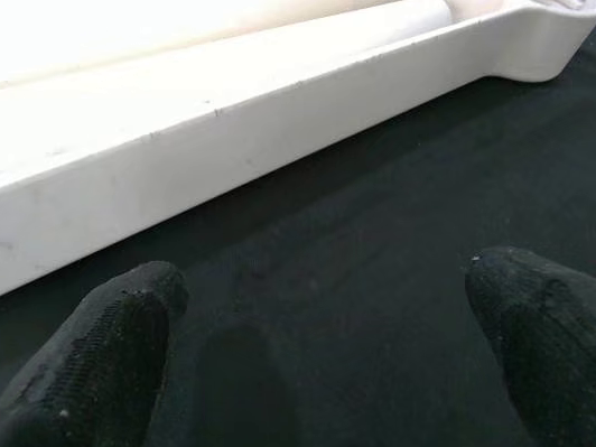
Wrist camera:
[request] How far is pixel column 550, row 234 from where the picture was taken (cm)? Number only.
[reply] 19.8
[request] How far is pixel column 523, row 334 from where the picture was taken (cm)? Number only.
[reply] 7.9
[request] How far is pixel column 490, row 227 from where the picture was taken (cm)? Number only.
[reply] 19.6
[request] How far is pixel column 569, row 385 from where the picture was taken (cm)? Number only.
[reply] 6.7
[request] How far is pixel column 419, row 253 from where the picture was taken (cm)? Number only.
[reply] 18.1
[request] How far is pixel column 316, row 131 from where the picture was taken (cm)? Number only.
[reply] 18.5
